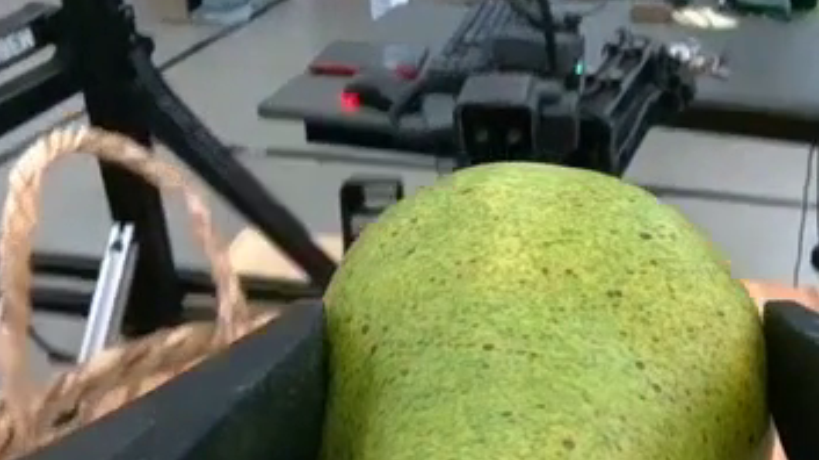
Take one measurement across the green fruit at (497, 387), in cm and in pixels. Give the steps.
Physical size ≈ 5.5 cm
Edge pixels: (330, 387), (762, 387)
Apparent size = 762 - 330 = 432 px
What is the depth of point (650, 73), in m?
0.700
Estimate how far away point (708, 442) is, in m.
0.087
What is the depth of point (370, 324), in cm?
9.6
